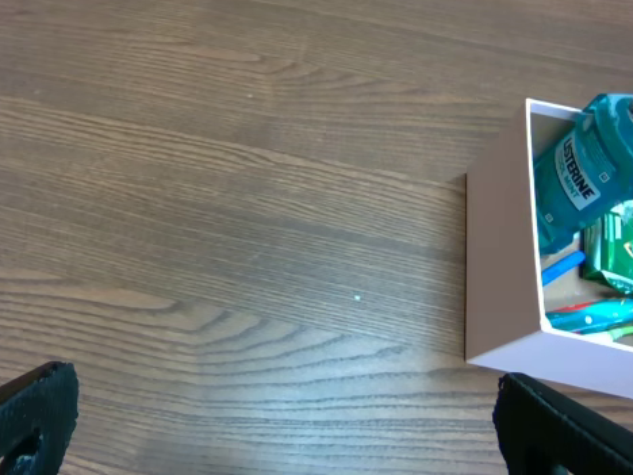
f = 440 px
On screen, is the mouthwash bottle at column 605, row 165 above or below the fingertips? above
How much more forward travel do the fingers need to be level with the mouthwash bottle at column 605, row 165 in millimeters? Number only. 205
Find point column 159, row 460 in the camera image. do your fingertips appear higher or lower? higher
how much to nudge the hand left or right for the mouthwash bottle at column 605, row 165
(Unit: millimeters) right 211
